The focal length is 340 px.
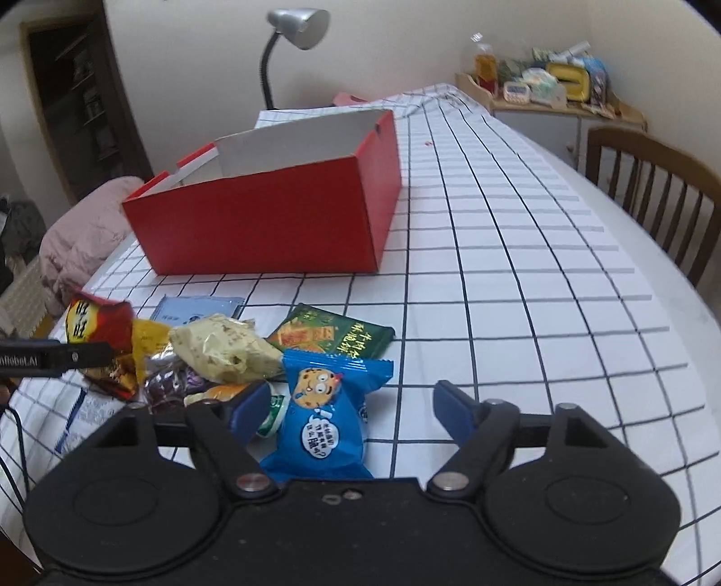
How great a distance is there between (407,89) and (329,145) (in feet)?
2.667

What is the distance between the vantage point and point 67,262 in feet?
2.612

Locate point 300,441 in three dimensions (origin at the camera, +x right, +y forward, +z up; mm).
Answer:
(-27, 155, -66)

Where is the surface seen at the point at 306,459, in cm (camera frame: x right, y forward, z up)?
(-2.3, 15.2, -7.5)

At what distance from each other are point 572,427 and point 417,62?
1.223m

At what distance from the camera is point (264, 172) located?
239mm

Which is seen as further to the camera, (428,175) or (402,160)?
(402,160)

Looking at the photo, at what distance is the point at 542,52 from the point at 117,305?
1.384m

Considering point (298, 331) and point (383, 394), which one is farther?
point (298, 331)

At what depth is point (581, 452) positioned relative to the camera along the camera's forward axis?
0.058 metres

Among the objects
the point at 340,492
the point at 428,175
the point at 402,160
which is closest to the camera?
the point at 340,492

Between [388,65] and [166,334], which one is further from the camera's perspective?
[388,65]

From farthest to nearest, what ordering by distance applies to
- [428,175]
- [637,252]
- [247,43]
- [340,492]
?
1. [247,43]
2. [428,175]
3. [637,252]
4. [340,492]

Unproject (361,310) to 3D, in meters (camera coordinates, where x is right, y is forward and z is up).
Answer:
(0.005, 0.264, -0.003)

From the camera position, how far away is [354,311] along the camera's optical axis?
264 mm

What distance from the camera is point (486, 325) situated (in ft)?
0.754

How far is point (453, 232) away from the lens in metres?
0.328

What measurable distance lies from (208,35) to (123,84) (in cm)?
43.1

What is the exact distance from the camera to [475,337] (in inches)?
8.80

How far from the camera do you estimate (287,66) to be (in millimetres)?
941

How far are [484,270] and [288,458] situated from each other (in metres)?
0.219

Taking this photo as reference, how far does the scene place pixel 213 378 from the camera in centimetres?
19.7

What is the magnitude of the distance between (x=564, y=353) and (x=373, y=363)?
0.133 metres
